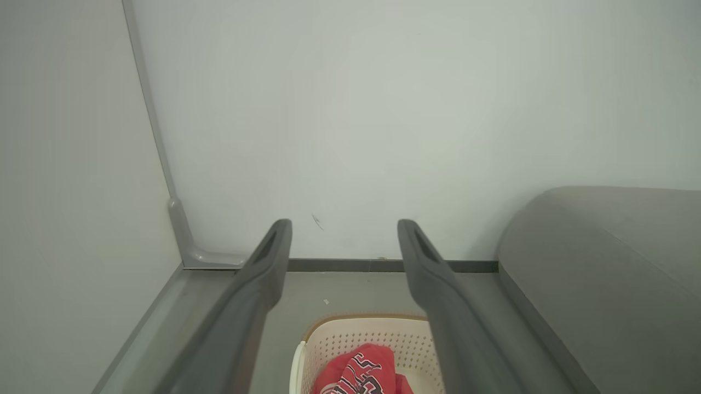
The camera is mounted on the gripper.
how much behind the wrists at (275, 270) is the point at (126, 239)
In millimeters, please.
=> Approximately 391 millimetres.
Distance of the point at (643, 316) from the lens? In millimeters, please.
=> It's roughly 366 millimetres from the lens.
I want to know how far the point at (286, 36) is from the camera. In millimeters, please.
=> Its depth is about 507 millimetres.
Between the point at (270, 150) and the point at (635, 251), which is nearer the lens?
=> The point at (635, 251) is closer to the camera.
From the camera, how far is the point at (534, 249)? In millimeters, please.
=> 587 millimetres from the camera.
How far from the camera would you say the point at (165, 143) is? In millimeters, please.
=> 586 millimetres from the camera.
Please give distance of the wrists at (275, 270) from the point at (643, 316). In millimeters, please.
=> Roughly 559 millimetres.
